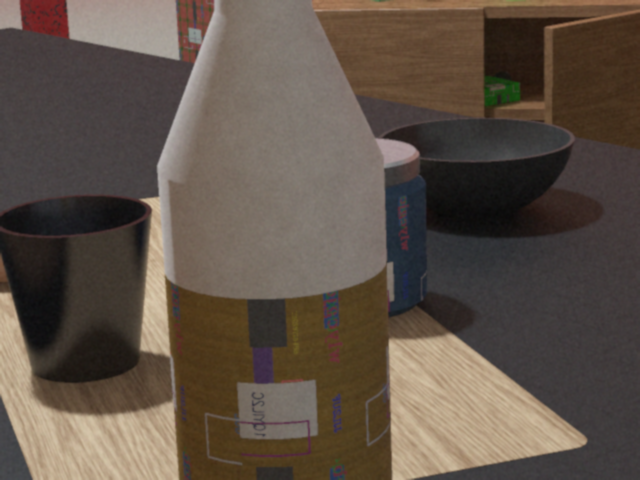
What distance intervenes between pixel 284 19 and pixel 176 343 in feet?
0.376

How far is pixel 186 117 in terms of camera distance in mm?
490

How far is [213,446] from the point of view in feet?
1.658

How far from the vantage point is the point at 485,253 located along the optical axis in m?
1.026

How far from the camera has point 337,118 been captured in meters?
0.485

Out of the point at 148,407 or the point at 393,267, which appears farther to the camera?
the point at 393,267

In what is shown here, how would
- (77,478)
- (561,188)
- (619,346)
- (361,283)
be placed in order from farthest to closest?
(561,188) > (619,346) > (77,478) > (361,283)

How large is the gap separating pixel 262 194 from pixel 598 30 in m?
1.675

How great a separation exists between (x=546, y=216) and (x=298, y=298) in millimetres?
648

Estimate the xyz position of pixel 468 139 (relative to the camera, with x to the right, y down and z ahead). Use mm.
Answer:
(117, -79, 1193)

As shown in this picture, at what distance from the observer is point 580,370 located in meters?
0.817

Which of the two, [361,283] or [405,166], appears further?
[405,166]

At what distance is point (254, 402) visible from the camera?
0.494 meters

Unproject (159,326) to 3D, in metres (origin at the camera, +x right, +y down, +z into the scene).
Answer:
(-0.096, 0.052, 0.909)

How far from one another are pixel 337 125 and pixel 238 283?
5.9 centimetres

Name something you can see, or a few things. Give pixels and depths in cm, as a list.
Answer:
- bowl (485,178): 106.3 cm

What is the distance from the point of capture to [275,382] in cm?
49.1

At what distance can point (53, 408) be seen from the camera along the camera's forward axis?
2.599ft
